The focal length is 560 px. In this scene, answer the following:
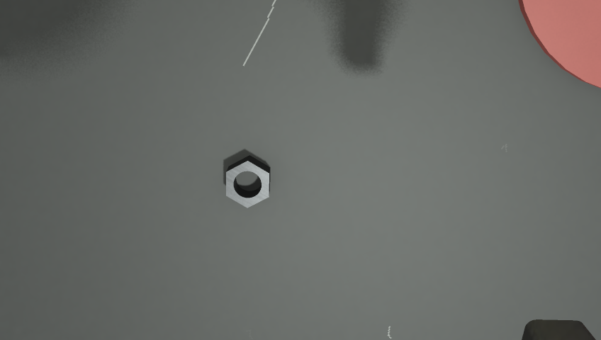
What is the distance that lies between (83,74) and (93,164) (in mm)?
35

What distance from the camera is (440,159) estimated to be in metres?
0.213

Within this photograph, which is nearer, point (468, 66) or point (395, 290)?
point (468, 66)

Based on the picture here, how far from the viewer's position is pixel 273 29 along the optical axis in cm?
20.0

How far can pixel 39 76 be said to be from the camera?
0.205m

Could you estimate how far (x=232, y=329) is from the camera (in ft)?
0.766

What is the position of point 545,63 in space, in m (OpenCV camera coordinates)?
(0.089, -0.039, 0.203)

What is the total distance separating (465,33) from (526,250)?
9.0cm

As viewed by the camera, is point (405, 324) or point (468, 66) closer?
point (468, 66)

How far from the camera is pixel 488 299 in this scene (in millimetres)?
230

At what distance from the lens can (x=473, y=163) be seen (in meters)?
0.214

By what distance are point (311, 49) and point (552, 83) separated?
9.0 centimetres

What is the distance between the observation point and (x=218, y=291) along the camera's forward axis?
0.750 feet

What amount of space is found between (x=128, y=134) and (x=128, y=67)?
25 mm

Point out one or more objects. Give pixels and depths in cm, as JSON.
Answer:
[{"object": "nut", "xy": [243, 194], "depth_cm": 21.1}]

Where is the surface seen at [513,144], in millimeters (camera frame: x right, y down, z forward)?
(81, -10, 212)

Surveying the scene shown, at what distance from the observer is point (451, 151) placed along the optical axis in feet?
0.697
